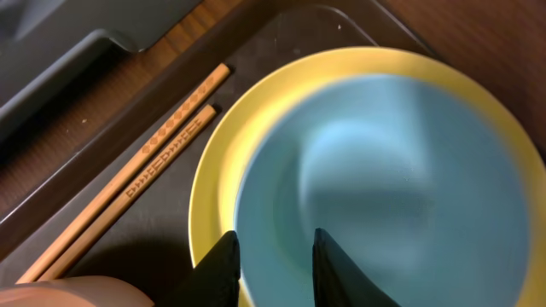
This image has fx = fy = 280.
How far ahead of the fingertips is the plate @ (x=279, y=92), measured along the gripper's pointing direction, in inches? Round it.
Moving straight along its axis, the tool tip reaches the level of the plate @ (x=279, y=92) after 3 in.
